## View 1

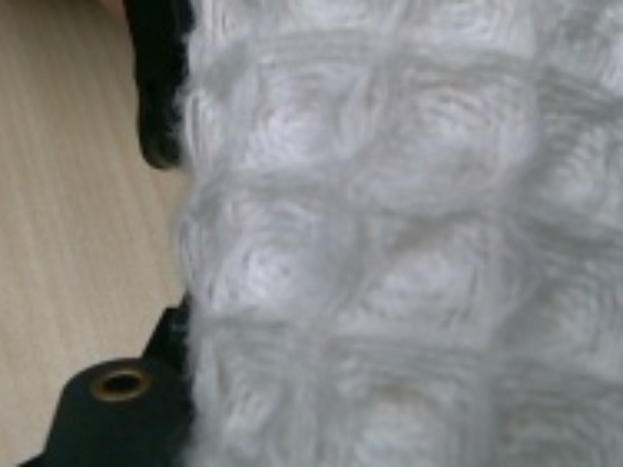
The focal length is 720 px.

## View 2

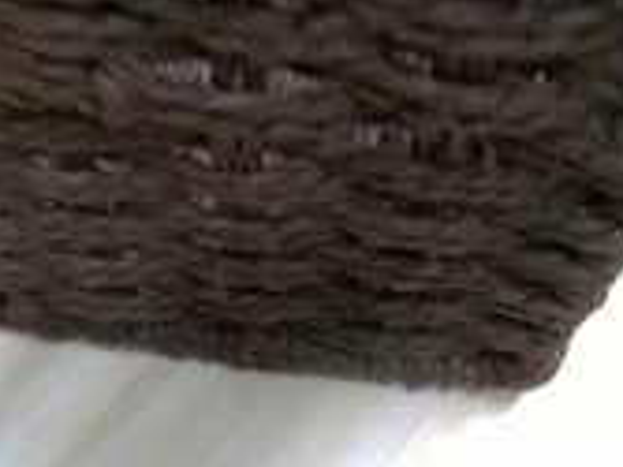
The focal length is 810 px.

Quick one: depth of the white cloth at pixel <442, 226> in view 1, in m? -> ~0.063 m.
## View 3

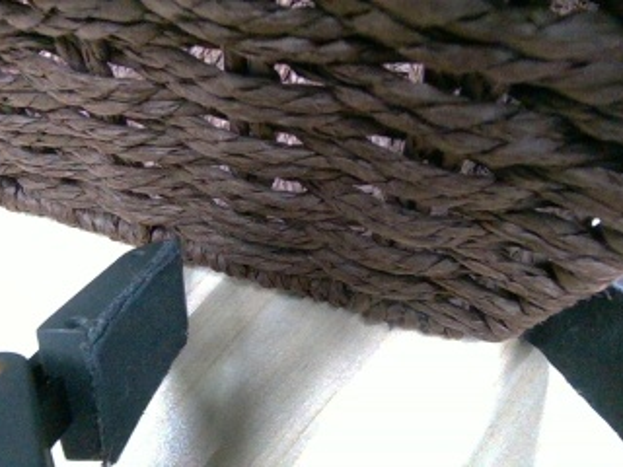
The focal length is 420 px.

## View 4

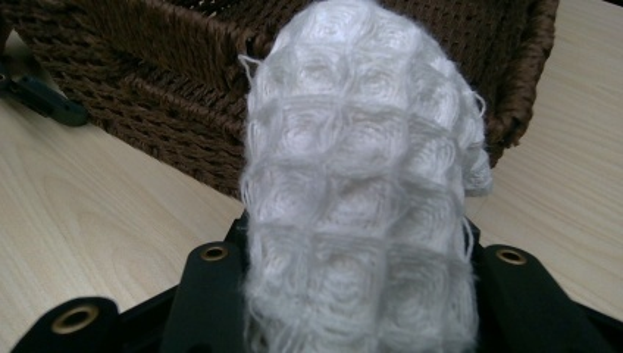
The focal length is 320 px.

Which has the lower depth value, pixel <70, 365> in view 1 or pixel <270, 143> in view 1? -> Pixel <270, 143> in view 1.
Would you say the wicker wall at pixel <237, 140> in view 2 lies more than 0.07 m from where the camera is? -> Yep.
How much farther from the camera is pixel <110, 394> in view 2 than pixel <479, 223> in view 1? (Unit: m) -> 0.095 m.
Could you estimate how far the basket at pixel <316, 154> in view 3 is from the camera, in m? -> ~0.077 m.
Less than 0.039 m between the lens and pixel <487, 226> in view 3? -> Nope.
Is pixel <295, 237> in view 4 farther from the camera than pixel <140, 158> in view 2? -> Nope.
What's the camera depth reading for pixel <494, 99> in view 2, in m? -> ~0.097 m.
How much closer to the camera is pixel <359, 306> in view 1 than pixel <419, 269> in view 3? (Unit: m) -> 0.033 m.
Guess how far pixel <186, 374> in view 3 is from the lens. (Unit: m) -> ~0.117 m.
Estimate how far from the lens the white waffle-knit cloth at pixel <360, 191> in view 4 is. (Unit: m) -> ~0.063 m.
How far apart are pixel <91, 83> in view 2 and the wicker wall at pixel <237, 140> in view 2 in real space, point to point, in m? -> ~0.020 m.
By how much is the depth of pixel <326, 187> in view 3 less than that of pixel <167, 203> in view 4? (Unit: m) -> 0.122 m.
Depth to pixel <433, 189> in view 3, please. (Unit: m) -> ~0.073 m.
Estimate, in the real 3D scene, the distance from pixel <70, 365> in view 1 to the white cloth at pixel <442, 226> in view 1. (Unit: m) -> ~0.134 m.
